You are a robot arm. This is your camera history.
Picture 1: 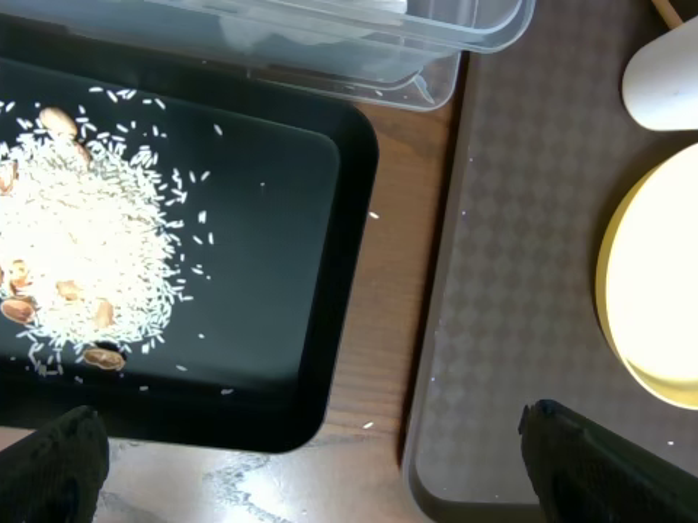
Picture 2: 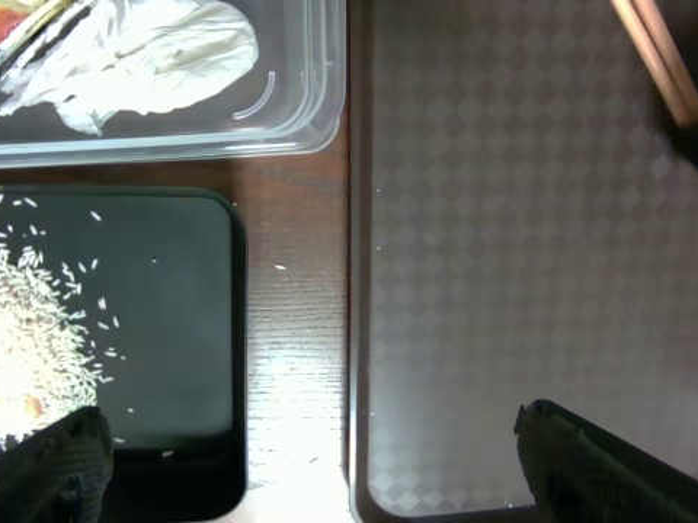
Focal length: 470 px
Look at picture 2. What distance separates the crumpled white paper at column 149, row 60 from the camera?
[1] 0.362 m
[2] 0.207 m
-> 2
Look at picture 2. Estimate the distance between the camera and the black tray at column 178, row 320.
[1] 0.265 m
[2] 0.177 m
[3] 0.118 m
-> 1
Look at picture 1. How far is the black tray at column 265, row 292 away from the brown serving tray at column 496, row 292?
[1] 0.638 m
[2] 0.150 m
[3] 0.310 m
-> 2
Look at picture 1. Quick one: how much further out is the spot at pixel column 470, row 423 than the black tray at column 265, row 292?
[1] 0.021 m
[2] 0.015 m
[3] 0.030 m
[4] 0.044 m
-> 4
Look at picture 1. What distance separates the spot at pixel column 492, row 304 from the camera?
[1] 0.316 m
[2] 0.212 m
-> 1
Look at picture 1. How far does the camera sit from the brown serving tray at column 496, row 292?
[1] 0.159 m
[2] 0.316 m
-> 2
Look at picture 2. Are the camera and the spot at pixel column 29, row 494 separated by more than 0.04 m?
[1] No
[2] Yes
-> 2
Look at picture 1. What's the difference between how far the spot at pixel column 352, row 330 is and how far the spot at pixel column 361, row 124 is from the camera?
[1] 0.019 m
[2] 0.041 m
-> 2
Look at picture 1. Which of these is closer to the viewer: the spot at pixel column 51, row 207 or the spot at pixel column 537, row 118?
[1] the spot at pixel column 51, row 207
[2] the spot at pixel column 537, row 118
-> 1
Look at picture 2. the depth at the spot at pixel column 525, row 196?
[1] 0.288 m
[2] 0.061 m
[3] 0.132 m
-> 1
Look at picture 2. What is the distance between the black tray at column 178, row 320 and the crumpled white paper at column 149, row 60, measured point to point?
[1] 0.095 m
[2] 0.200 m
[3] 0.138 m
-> 3
